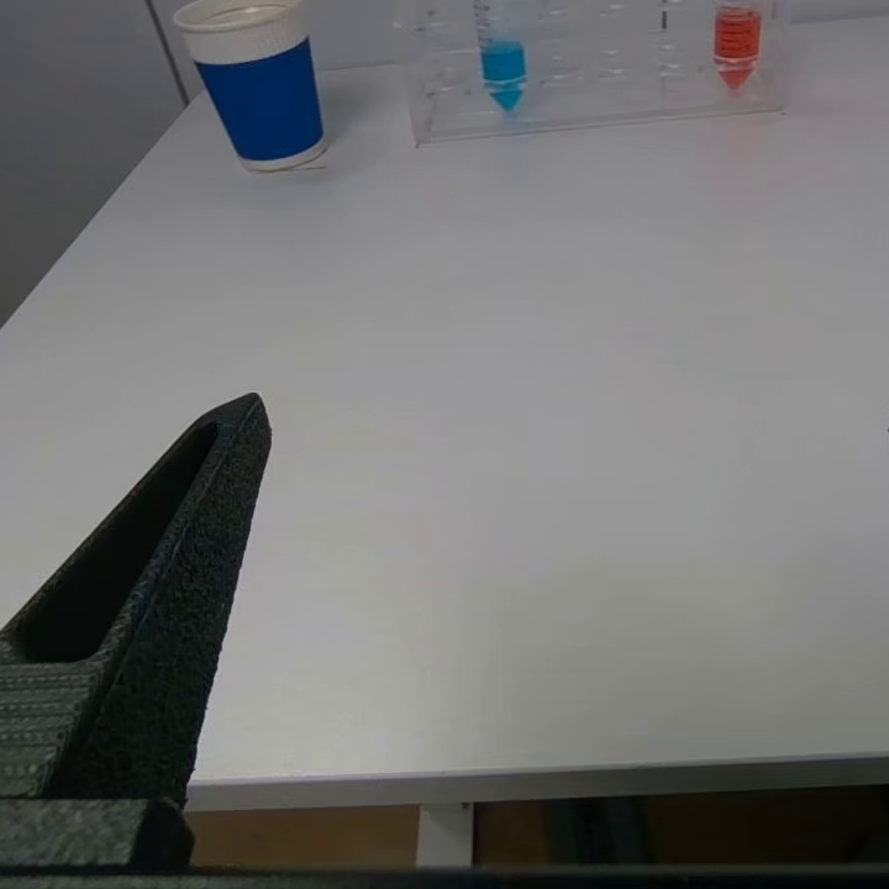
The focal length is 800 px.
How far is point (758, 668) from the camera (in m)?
0.226
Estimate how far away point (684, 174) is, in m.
0.450
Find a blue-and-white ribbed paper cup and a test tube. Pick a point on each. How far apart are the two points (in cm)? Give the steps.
Blue-and-white ribbed paper cup: at (236, 66), depth ≈ 46.8 cm
Test tube: at (741, 53), depth ≈ 48.8 cm
Offset across the image ≈ 30.5 cm
Depth offset = 48.8 − 46.8 = 2.0 cm
Total distance = √(offset across the image² + depth offset²) = √(30.5² + 2.0²) = 30.6 cm
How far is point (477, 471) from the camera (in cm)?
29.6
